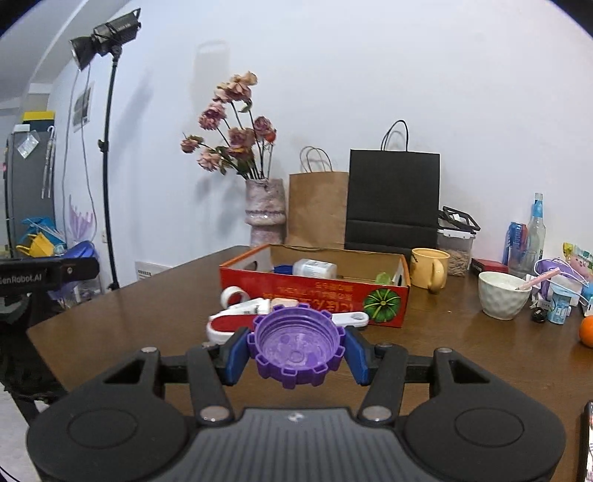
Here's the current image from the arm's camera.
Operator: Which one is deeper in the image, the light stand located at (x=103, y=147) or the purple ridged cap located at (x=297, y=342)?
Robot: the light stand
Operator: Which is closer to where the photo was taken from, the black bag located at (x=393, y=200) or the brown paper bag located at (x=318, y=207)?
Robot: the black bag
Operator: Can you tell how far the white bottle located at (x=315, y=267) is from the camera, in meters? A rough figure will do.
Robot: 0.59 m
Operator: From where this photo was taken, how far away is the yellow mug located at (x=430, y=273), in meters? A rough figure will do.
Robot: 0.56 m
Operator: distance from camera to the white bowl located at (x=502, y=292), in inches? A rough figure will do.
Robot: 15 in
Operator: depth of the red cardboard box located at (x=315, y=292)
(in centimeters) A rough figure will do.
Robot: 44 cm
